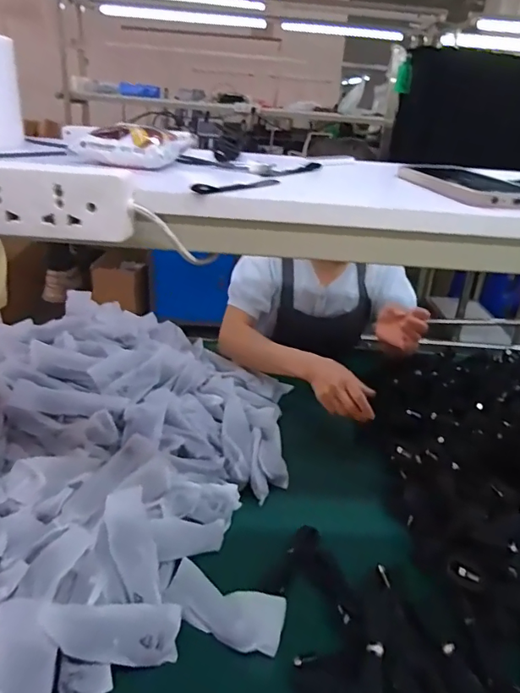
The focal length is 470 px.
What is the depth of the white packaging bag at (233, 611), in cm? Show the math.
Edges: (168, 586), (281, 633)
Actual size ≈ 14.1 cm
Size in the image = √((281 − 168)² + (633 − 586)²) = 122 px
Depth = focal length × actual size ÷ size in the image = 470 × 14.1 ÷ 122 = 54.3 cm
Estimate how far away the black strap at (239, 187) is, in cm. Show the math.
Edges: (190, 189), (278, 183)
Actual size ≈ 7.4 cm
Size in the image = √((278 − 190)² + (189 − 183)²) = 88 px
Depth = focal length × actual size ÷ size in the image = 470 × 7.4 ÷ 88 = 39.5 cm
